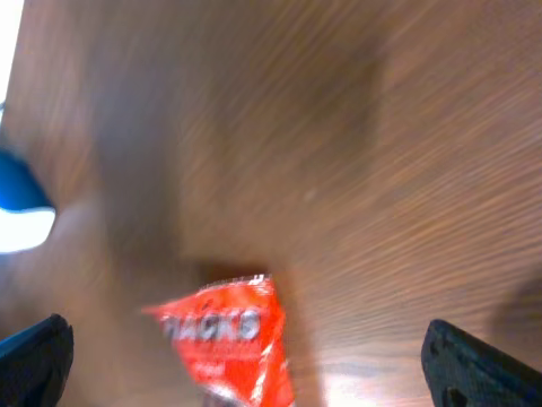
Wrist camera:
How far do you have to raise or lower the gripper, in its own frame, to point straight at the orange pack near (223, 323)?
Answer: down by 4.6 inches
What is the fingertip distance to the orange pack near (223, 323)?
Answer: ~6.9 inches
